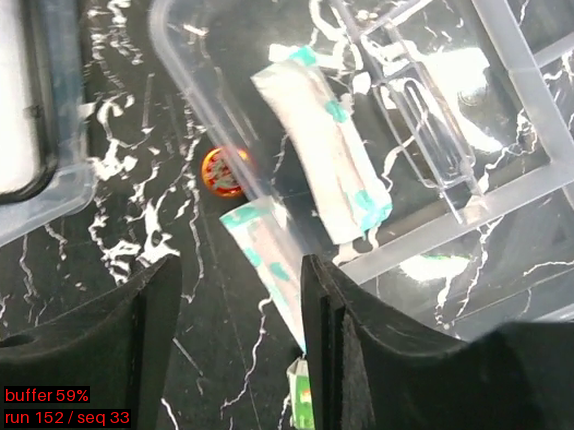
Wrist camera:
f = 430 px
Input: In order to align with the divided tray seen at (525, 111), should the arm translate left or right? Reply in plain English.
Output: With the gripper as reference, the divided tray seen at (525, 111) sits to the right.
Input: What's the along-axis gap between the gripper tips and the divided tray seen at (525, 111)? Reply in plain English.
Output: In the gripper's forward direction, the gap from the tips to the divided tray seen at (525, 111) measures 7 centimetres.
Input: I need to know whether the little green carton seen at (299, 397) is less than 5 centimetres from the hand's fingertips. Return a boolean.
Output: False
